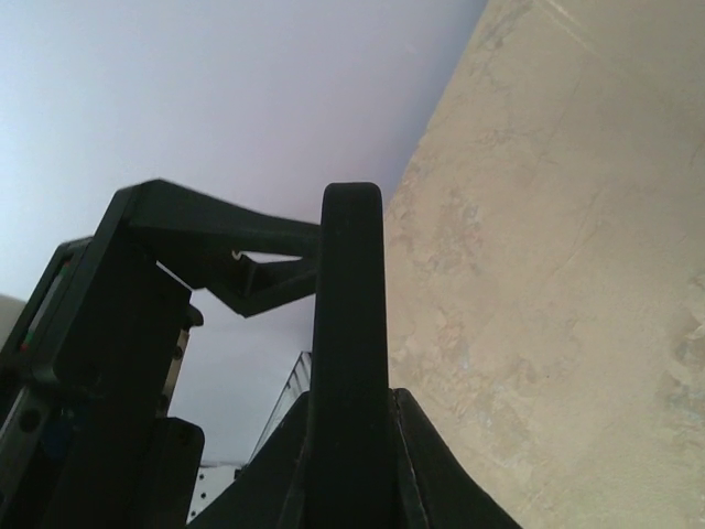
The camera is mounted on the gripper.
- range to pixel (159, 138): 24.3 inches
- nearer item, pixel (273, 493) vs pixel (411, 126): pixel (273, 493)
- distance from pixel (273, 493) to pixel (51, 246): 28.2 inches
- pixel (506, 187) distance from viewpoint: 18.6 inches
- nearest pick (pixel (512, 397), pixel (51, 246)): pixel (512, 397)
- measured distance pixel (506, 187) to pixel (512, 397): 8.8 inches
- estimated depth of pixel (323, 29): 24.8 inches
